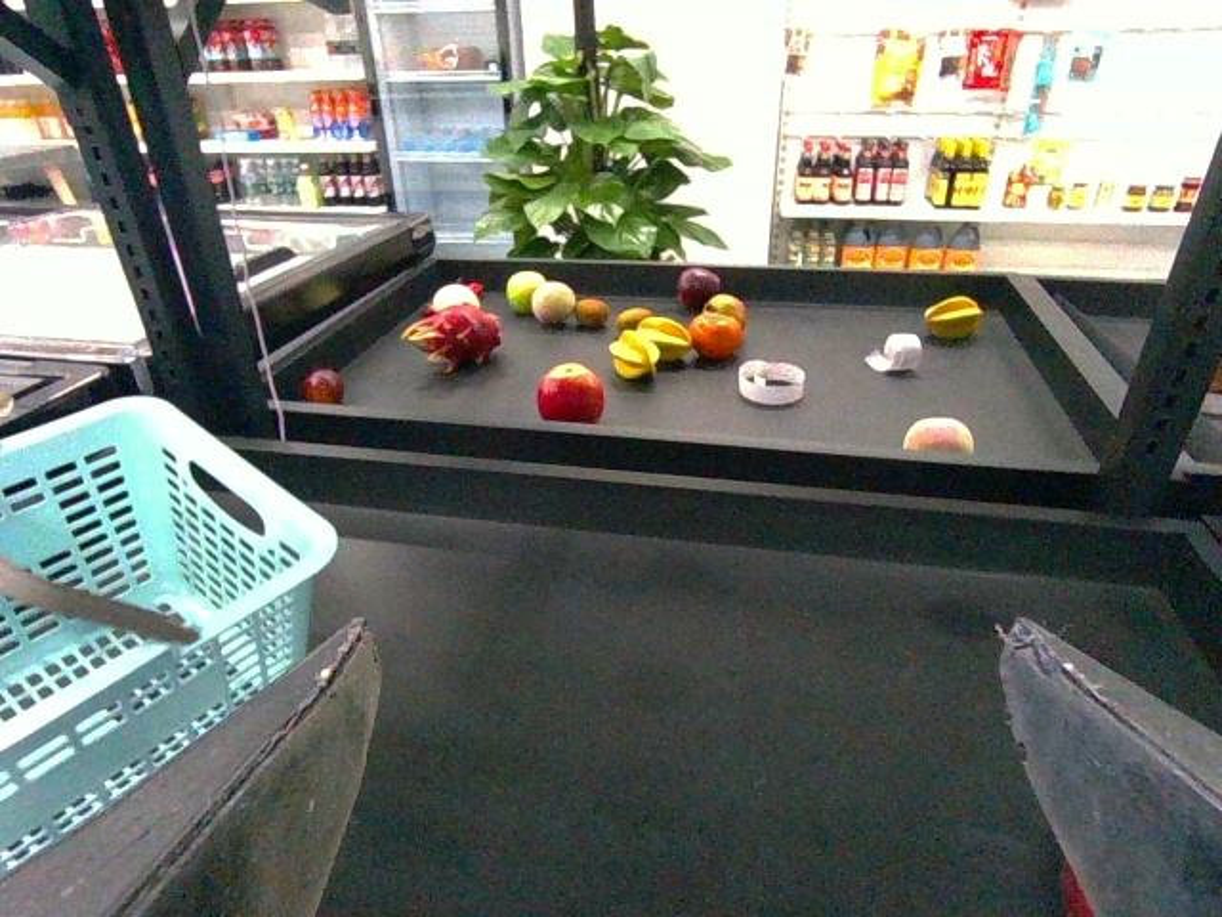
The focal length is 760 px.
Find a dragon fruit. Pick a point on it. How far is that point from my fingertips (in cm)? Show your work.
Where the fingertips would meet: pixel (671, 638), depth ~ 10.0 cm
Dragon fruit: pixel (455, 335), depth ~ 127.7 cm
Forward = object depth - fingertip depth = 127.7 - 10.0 = 117.7 cm
Right of the fingertips ~ -27.1 cm
Down from the fingertips ~ -24.5 cm
Straight-line distance = sqrt(forward**2 + right**2 + down**2) = sqrt(117.7**2 + (-27.1)**2 + (-24.5)**2) = 123.2 cm
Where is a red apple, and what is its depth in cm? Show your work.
Position in the image: (569, 392)
Edges: (537, 392), (604, 392)
Size in the image = 604 - 537 = 67 px
Real size ~ 9.6 cm
Distance = focal length * real size / size in the image = 760 * 9.6 / 67 = 108.9 cm
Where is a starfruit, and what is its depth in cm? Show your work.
Position in the image: (951, 319)
Edges: (925, 318), (982, 318)
Size in the image = 982 - 925 = 57 px
Real size ~ 9.5 cm
Distance = focal length * real size / size in the image = 760 * 9.5 / 57 = 126.7 cm
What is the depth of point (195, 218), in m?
0.839
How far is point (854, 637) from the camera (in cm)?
70.3
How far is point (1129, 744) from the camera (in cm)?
7.6
